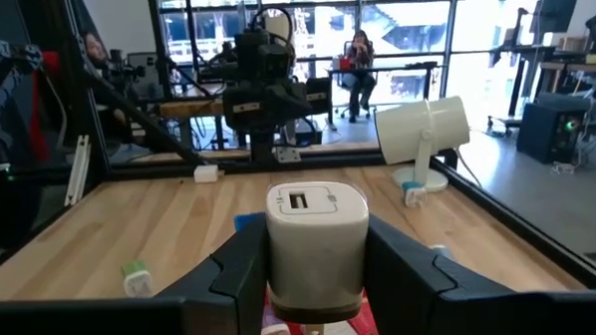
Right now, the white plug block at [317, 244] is 0.8 in from the gripper tips.
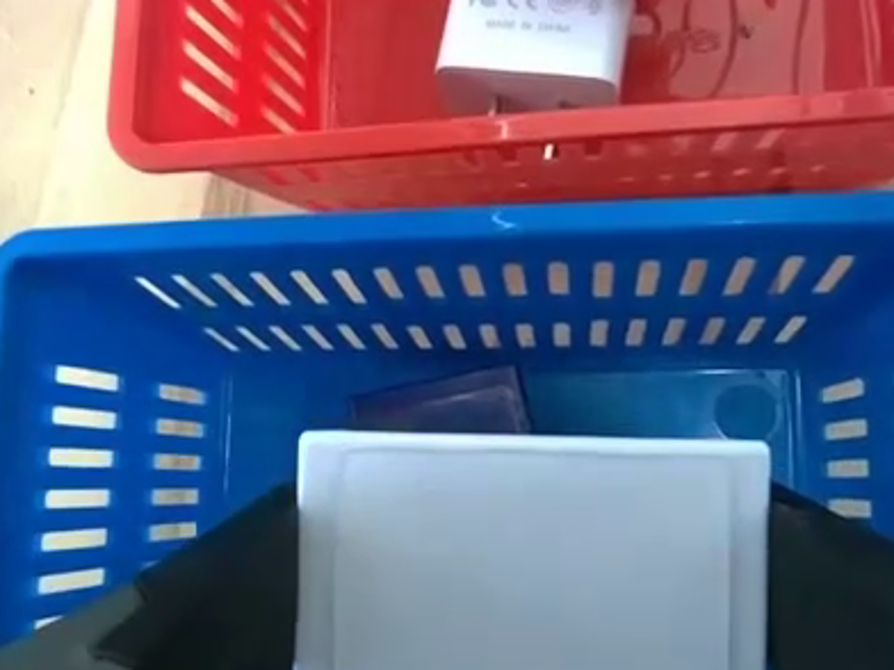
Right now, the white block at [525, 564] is 0.7 in from the gripper tips.
